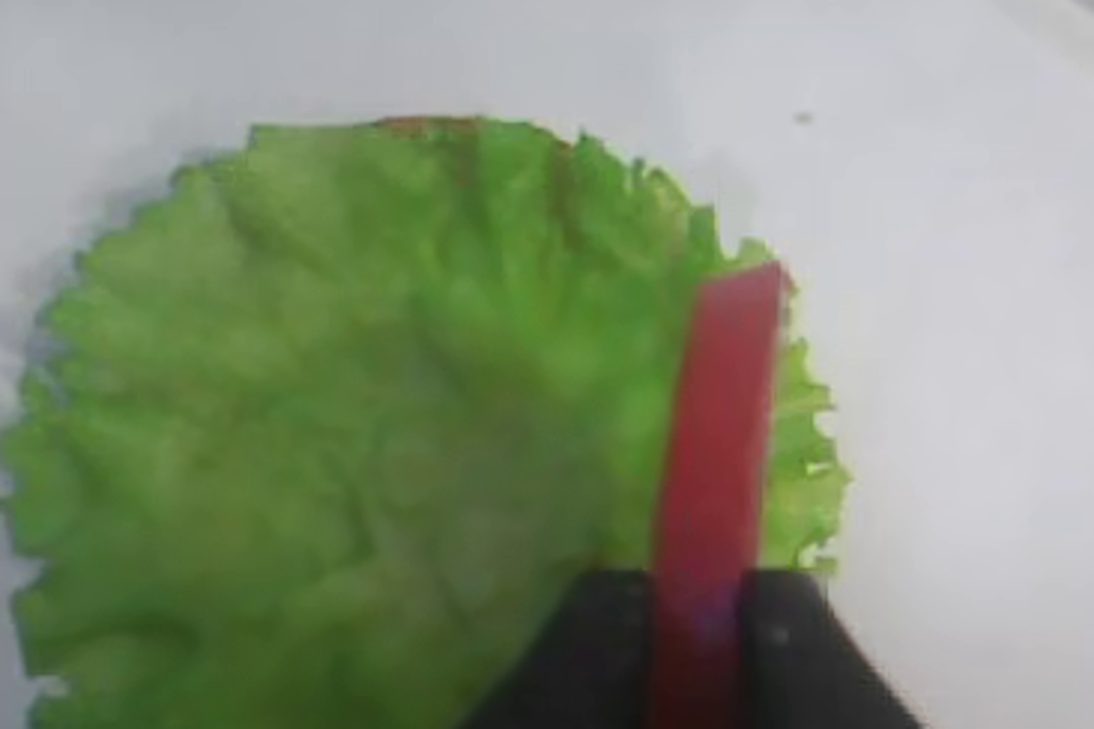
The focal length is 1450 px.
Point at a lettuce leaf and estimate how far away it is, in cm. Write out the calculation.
Pixel: (333, 518)
Edge pixels: (42, 692), (642, 160)
Size in pixels = √((642 - 42)² + (692 - 160)²) = 802 px
Physical size ≈ 11.6 cm
Distance from the camera = focal length · physical size / size in pixels = 1450 · 11.6 / 802 = 21.0 cm
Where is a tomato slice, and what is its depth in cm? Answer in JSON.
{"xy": [709, 607], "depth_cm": 11.5}
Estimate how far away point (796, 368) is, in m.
0.217
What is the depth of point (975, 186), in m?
0.247
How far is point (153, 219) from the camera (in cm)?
20.0
